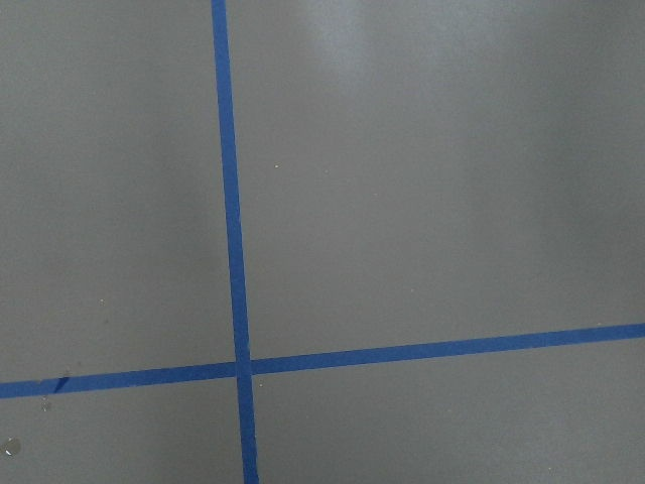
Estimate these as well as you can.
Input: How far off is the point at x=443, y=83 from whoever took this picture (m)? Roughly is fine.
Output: 0.34 metres
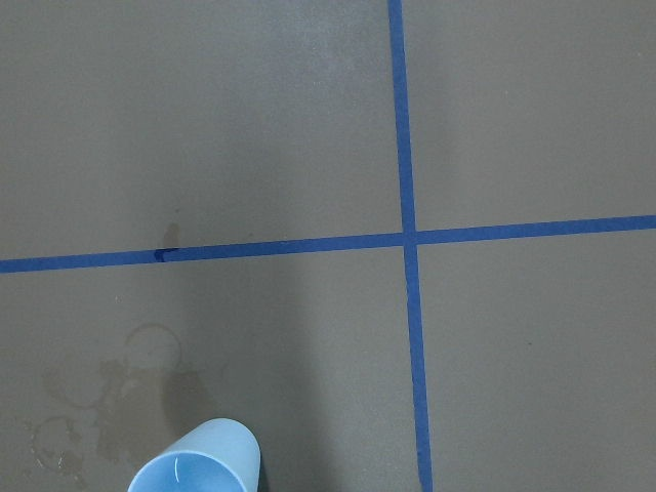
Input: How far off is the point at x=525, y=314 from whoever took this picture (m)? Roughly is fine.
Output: 0.35 metres
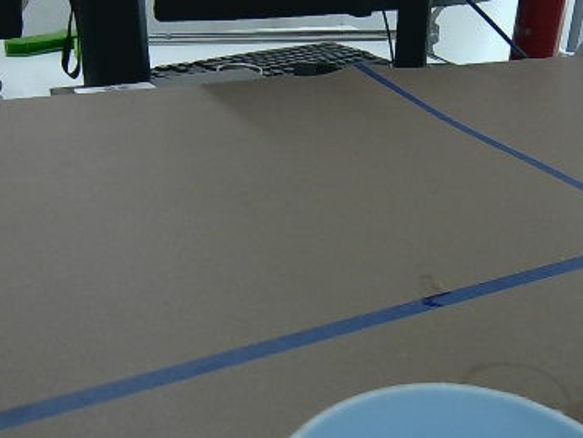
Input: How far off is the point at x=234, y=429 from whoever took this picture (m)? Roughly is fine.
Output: 0.27 metres
